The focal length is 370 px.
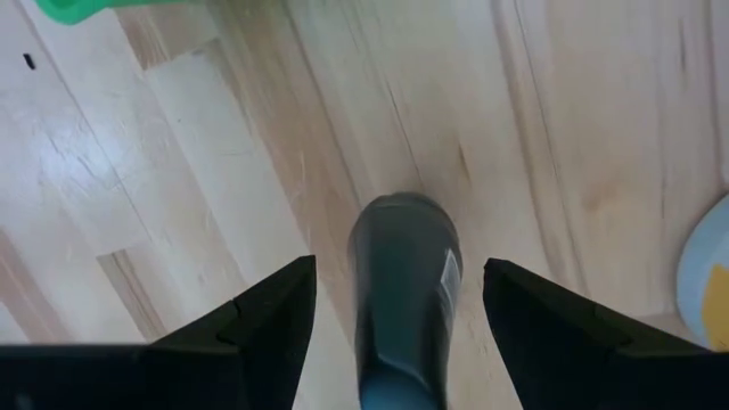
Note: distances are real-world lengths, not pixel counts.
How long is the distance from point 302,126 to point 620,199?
0.145 meters

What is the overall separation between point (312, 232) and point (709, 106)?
0.577ft

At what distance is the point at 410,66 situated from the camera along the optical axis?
0.513 ft

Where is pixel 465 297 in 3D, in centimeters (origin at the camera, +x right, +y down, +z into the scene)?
(5.1, 4.6, 18.7)

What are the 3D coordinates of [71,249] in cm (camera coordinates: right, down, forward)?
(-17.6, 2.6, 21.8)

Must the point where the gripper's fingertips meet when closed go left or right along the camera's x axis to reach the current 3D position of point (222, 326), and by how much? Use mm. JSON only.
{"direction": "left", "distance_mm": 35}

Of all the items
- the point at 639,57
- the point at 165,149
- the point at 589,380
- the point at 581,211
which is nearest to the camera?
the point at 589,380

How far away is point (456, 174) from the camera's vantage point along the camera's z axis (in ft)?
0.550

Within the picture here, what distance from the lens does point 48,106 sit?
0.622 ft

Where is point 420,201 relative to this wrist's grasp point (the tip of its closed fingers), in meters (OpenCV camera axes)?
(0.016, -0.021, 0.065)

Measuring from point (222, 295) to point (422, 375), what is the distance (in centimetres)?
16.4

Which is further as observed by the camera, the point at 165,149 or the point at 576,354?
the point at 165,149

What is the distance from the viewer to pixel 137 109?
7.19 inches

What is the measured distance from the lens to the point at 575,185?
0.527ft

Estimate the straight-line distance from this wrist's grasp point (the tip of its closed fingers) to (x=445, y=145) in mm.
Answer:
76

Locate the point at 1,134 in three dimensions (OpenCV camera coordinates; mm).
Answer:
(-198, -39, 200)

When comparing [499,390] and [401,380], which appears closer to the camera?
[401,380]

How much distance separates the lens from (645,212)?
0.523 feet

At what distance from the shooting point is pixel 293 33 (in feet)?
0.524

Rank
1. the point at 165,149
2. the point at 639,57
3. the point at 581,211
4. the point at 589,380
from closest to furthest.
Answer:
the point at 589,380, the point at 639,57, the point at 581,211, the point at 165,149

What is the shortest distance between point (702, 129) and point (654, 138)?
1.7 cm

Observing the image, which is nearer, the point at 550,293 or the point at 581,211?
the point at 550,293

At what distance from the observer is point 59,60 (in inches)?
7.11

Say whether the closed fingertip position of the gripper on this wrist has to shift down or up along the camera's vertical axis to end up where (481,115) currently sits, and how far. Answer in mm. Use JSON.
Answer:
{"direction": "up", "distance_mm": 58}

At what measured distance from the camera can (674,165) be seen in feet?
0.498

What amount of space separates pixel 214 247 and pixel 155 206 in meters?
0.039

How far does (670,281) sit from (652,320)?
2.2 centimetres
